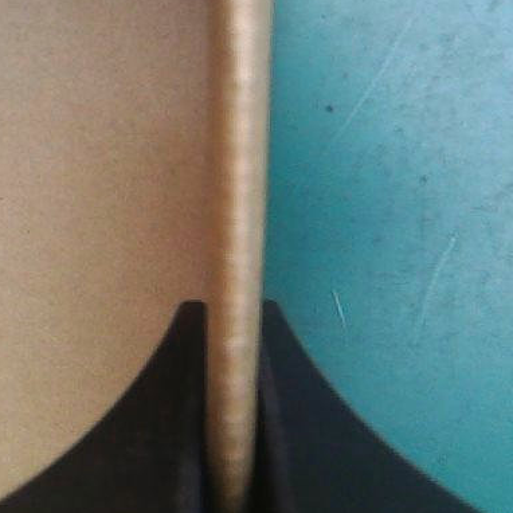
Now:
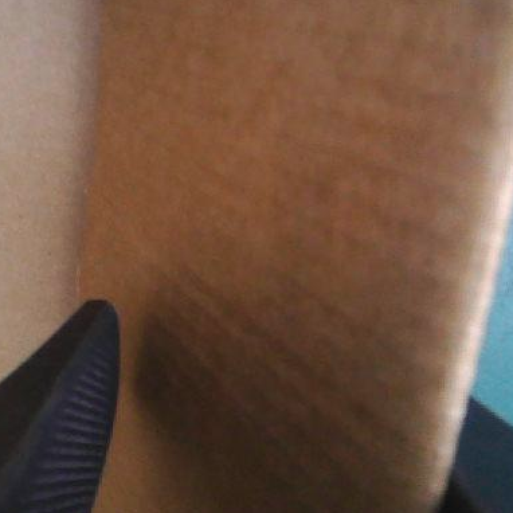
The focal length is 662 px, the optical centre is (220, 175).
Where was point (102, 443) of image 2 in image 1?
on the gripper
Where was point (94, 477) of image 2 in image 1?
on the gripper
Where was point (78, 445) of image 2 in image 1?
on the gripper
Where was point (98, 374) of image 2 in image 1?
on the gripper
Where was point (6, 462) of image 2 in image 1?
on the gripper
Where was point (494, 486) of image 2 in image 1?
on the gripper
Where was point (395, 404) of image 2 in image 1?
on the gripper
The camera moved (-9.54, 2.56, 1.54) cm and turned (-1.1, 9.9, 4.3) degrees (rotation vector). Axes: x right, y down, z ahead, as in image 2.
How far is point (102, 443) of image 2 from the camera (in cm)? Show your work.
Same point in image 1: it moves with the camera, so can't triangulate
Estimated depth ≈ 10.9 cm
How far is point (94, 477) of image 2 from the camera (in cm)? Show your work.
Same point in image 1: it moves with the camera, so can't triangulate
Estimated depth ≈ 10.5 cm
